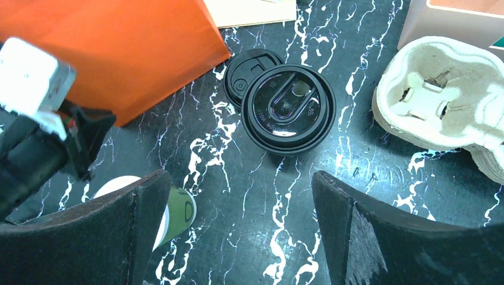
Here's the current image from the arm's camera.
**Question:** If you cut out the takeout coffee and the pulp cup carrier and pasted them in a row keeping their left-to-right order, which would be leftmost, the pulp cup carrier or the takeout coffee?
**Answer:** the takeout coffee

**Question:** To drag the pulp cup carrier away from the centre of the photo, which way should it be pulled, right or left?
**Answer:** right

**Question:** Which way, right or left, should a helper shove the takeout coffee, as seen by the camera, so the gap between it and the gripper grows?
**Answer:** right

